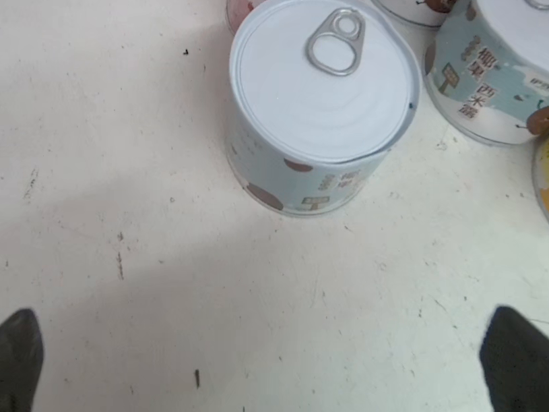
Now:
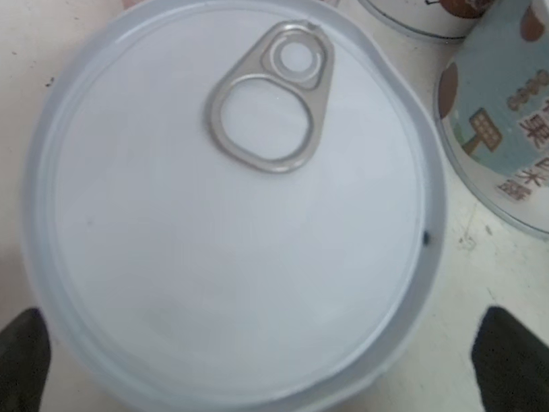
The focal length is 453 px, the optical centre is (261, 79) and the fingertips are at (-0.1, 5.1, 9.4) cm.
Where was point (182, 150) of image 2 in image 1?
[296, 65]
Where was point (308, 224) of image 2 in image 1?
[357, 96]
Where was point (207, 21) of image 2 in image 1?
[301, 7]
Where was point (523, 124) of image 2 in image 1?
[469, 68]
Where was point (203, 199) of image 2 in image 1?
[308, 85]
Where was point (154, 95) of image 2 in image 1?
[280, 42]
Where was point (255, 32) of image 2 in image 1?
[325, 13]
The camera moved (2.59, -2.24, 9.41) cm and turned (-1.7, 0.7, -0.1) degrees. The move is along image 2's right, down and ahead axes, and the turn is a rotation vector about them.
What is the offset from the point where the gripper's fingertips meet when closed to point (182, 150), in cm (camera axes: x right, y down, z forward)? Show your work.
In image 1: (296, 65)
Lens distortion: small
Without the rotation = (296, 65) rotated by (1.7, -0.7, 0.1) degrees = (291, 52)
Shift in x = 291 − 182 = 109 px
Pixels from centre = 291 − 261 = 30 px
Depth = (focal length × move right − pixels from centre × move ahead) ÷ shift = (453 × 2.59 − 30 × 9.41) ÷ 109 = (1173.27 − 282.3) ÷ 109 = 890.97 ÷ 109 = 8.2 cm
Right of the camera = (x − centre x) × depth ÷ focal length = (182 − 261) × 8.2 ÷ 453 = -1.4 cm
Down from the camera = (y − centre y) × depth ÷ focal length = (150 − 79) × 8.2 ÷ 453 = 1.3 cm
Offset = (right, down, depth) − fingertips = (-1.4, 1.3, 8.2) − (-0.1, 5.1, 9.4) = (-1.3, -3.8, -1.2) cm
Is that point where the fingertips would close? no
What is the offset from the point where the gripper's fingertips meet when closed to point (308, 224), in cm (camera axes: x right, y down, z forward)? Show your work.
In image 1: (357, 96)
Lens distortion: small
Without the rotation = (357, 96) rotated by (1.7, -0.7, 0.1) degrees = (351, 83)
Shift in y = 83 − 224 = -141 px
Pixels from centre = 83 − 79 = 4 px
Depth = (focal length × move down − pixels from centre × move ahead) ÷ shift = (453 × (-2.24) − 4 × 9.41) ÷ (-141) = (-1014.72 − 37.64) ÷ (-141) = -1052.36 ÷ (-141) = 7.5 cm
Right of the camera ≈ 0.8 cm
Down from the camera ≈ 2.2 cm
Offset = (right, down, depth) − fingertips = (0.8, 2.2, 7.5) − (-0.1, 5.1, 9.4) = (0.9, -2.9, -1.9) cm
Is that point where the fingertips would close? no
